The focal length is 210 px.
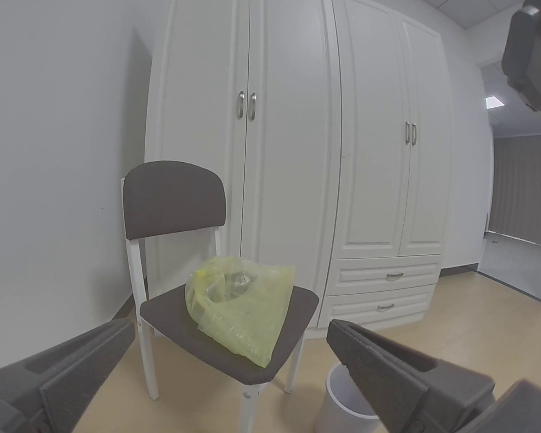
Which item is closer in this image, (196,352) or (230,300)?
(196,352)

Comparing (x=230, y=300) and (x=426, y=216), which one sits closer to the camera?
(x=230, y=300)

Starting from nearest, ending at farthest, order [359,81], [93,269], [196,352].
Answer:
[196,352] → [93,269] → [359,81]

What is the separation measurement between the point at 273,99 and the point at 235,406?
1.15 m

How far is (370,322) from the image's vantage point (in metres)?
1.06

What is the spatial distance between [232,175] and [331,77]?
60.5 centimetres

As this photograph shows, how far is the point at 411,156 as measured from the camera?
0.95 meters

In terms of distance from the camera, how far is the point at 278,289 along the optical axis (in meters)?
0.55

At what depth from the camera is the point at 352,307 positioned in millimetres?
1012

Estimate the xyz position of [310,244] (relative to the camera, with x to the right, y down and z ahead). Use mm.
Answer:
(169, 118, 907)

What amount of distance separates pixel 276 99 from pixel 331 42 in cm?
40.5

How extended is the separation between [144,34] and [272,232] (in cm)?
141.6

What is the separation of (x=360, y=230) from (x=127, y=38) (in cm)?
150.7

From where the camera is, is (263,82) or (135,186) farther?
(263,82)

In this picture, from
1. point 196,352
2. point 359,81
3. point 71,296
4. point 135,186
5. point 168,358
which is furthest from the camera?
point 359,81

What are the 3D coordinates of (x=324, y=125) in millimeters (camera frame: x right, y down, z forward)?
(229, -370, 840)

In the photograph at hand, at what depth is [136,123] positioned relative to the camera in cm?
100.2

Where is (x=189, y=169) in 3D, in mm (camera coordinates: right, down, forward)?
(-243, -145, 608)

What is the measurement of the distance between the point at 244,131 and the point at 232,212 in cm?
31.7

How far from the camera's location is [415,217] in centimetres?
100.8

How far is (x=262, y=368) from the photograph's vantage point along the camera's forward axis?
12.55 inches

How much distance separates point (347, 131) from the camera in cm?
86.3

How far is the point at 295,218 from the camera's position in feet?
2.87
